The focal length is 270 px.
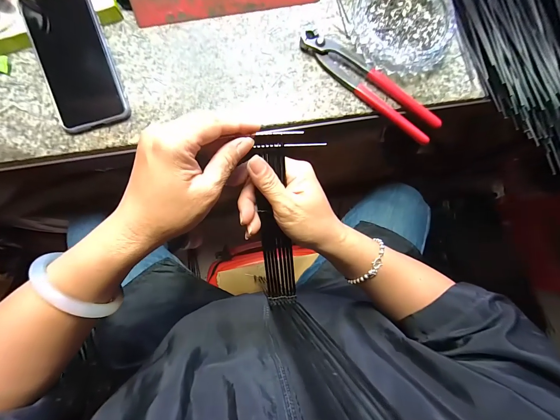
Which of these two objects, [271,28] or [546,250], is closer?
[271,28]

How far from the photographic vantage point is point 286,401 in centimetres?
19.8

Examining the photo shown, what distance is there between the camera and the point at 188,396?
0.651 ft

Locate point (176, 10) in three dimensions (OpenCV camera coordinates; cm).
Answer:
(-12.8, -24.6, 33.2)

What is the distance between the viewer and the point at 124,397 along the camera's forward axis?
0.729 ft

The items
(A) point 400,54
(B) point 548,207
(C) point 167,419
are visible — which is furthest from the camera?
(B) point 548,207

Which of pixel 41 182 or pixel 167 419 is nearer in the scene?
pixel 167 419

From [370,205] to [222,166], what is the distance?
1.192 ft

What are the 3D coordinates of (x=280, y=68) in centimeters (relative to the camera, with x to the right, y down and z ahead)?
(0.1, -17.7, 33.6)

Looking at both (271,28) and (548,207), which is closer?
(271,28)

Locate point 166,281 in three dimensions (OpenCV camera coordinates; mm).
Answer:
(-182, 115, 432)

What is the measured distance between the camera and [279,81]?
33.4cm

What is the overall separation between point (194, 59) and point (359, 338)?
1.201 feet

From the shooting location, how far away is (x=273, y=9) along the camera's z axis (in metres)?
0.353

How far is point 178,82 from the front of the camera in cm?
32.7

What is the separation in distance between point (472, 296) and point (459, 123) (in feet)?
2.677

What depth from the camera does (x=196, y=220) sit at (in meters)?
0.206

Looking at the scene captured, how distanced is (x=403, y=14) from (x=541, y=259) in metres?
1.339

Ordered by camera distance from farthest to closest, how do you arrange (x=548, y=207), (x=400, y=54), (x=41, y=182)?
(x=548, y=207) → (x=41, y=182) → (x=400, y=54)

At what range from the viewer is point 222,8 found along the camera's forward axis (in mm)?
341

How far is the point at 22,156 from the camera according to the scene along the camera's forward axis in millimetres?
306

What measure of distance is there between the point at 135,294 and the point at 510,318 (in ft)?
1.529

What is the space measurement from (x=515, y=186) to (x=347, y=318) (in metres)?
1.227
